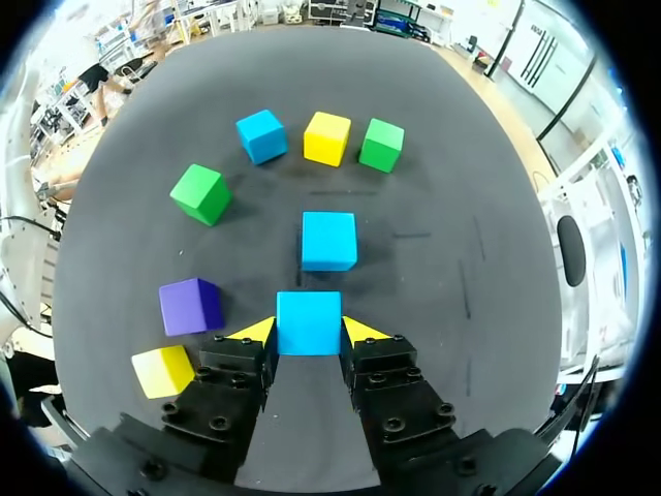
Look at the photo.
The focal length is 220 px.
camera distance: point (302, 184) less than point (291, 55)? Yes
What distance separates point (459, 178) from the camera? It's roughly 18 cm from the lens.
Which one is less deep in the scene, point (477, 146) or point (321, 374)? The nearer one is point (321, 374).
How far does point (253, 180) lie from the point of view of this shot? It's about 16 cm away.
what depth is point (455, 179) at About 18 cm from the camera.
For the log: distance between point (253, 180) and point (477, 146)? 27 cm or so.
